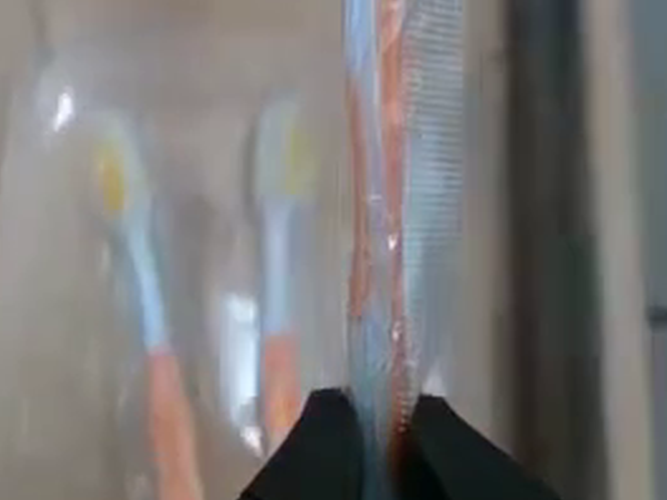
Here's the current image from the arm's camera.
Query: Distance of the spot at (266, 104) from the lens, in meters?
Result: 0.252
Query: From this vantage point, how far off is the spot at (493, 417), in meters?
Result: 0.241
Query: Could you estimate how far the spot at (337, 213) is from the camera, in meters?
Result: 0.248
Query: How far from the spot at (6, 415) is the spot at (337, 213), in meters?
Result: 0.110
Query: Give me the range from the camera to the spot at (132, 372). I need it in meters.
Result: 0.225
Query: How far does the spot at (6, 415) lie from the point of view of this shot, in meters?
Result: 0.215
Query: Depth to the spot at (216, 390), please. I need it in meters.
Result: 0.228
